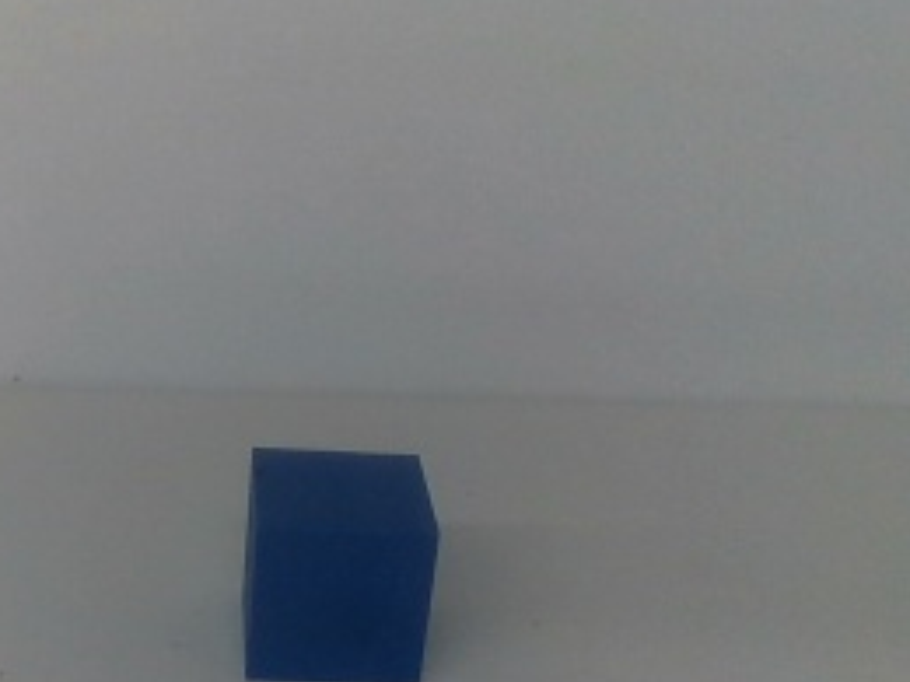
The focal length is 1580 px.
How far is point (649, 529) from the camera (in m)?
0.560
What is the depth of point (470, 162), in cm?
61.0
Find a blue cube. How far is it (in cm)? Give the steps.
Location: (337, 568)
Endpoints: (336, 679), (344, 452)
Apparent size = √((344 - 336)² + (679 - 452)²) = 227 px
True size ≈ 6.9 cm
Distance = focal length × true size / apparent size = 1580 × 6.9 / 227 = 48.0 cm
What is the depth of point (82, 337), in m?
0.640
